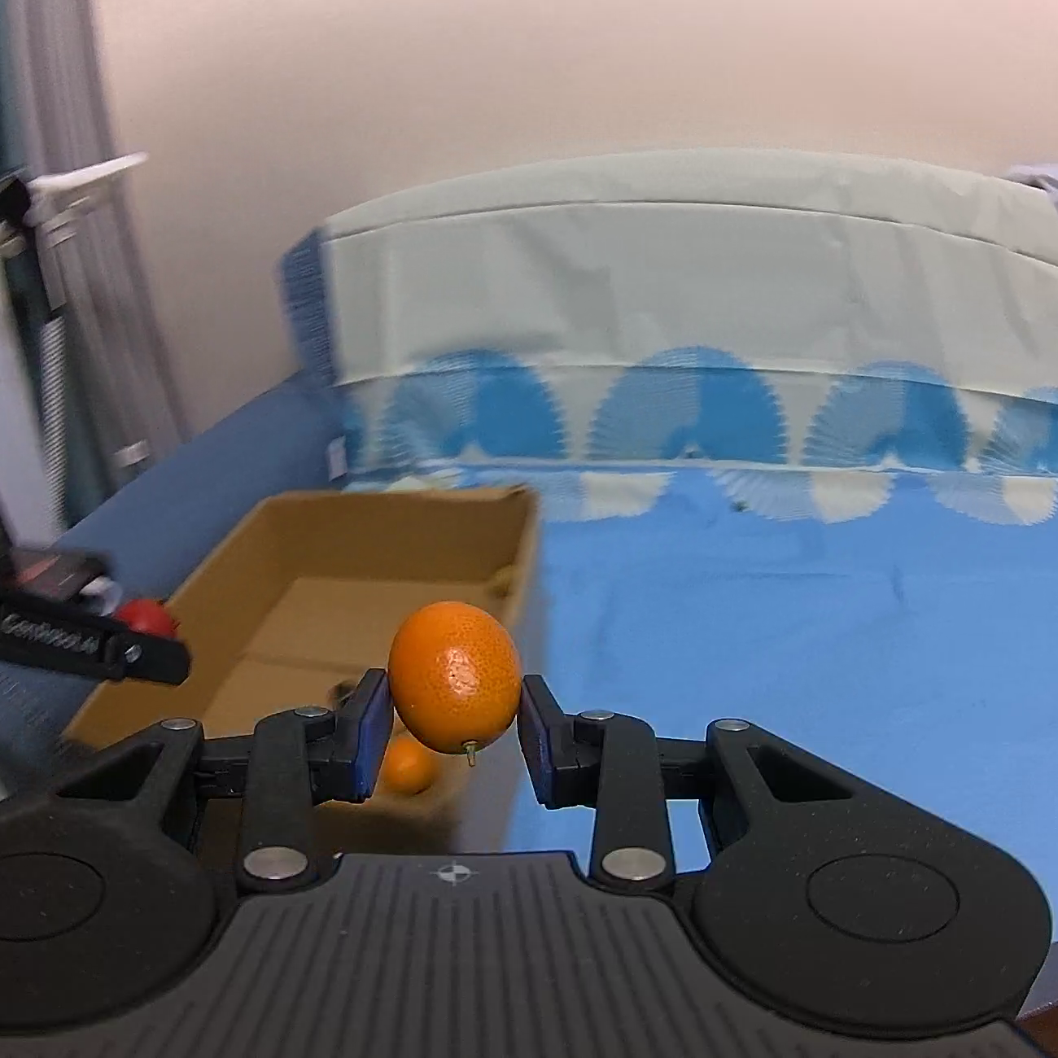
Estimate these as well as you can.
- I'm about to grab the orange fruit at (x=455, y=666). How wide is it?
A) 1.7cm
B) 3.0cm
- B
- Which is the far one, the orange fruit at (x=455, y=666) or the red fruit at (x=152, y=615)?
A) the orange fruit
B) the red fruit
- B
